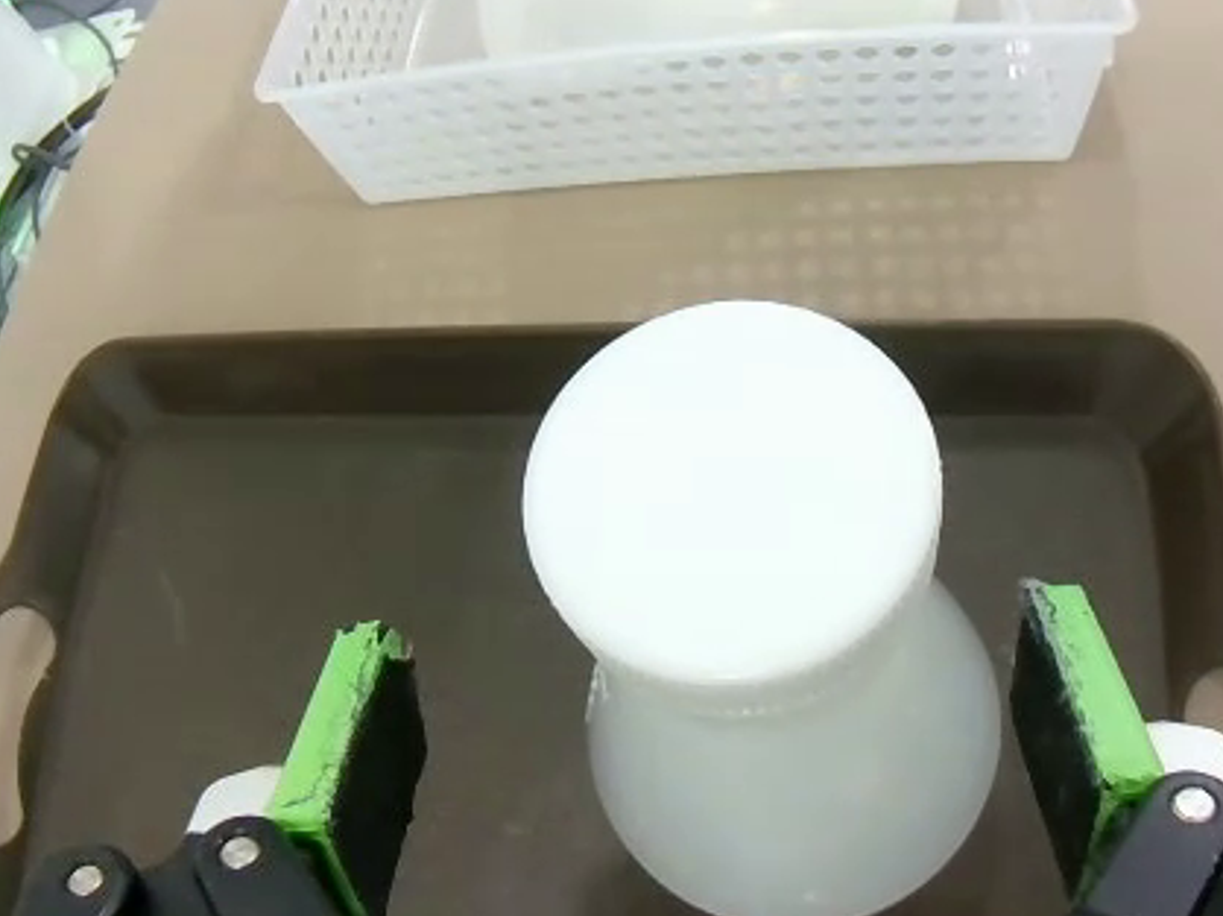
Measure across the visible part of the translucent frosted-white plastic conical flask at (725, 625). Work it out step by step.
True span ≈ 4.0 cm
Opposite edges: (595, 658), (933, 573)
Span in pixels = sqrt((933 - 595)^2 + (658 - 573)^2) = 349 px
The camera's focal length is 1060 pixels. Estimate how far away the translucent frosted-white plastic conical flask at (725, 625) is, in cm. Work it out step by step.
Depth = focal length * true span / span in pixels = 1060 * 4.0 / 349 = 12.1 cm
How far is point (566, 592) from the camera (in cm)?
12.1
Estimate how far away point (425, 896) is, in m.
0.265
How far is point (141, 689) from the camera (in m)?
0.307
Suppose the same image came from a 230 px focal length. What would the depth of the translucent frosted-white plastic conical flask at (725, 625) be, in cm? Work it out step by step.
Depth = focal length * true span / span in pixels = 230 * 4.0 / 349 = 2.6 cm
